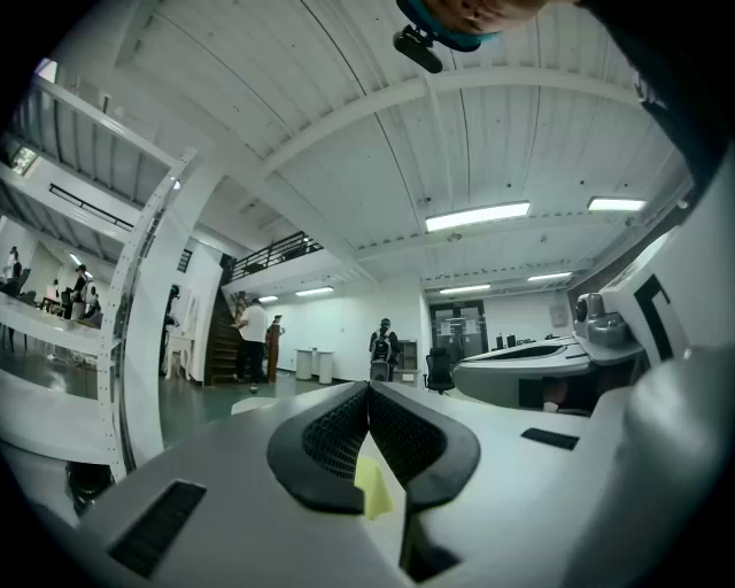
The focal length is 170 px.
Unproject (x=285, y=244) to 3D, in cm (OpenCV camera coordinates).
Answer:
(-216.1, -143.0, 432.6)

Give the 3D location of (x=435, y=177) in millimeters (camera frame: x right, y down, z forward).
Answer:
(768, -1320, 1619)

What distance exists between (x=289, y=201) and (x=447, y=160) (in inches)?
66.82

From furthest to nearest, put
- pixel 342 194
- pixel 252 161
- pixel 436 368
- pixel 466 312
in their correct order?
pixel 466 312 → pixel 436 368 → pixel 342 194 → pixel 252 161

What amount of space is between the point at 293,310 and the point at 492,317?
19.710 feet

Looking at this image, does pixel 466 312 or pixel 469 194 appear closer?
pixel 469 194

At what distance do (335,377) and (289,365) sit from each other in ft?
4.884

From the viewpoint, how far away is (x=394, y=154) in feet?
4.642

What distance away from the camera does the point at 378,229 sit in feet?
8.329

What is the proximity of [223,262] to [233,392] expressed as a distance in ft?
21.393

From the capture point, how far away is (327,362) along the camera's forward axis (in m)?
3.650

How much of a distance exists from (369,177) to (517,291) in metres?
5.507

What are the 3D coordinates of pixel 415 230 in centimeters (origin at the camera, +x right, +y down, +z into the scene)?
(75.4, -102.8, 251.8)

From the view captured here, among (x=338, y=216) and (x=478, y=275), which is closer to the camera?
(x=338, y=216)

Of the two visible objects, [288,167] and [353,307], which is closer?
[288,167]

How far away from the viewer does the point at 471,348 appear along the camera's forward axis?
4.755m

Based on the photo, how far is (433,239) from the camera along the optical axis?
250.3cm

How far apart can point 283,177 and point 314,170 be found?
0.382 meters

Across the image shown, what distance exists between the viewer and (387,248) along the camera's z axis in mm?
2790

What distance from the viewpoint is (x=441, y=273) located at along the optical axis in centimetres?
389.2

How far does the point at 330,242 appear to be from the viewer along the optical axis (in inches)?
97.99

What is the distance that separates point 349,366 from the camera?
3.726 metres

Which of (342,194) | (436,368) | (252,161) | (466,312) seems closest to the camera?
(252,161)
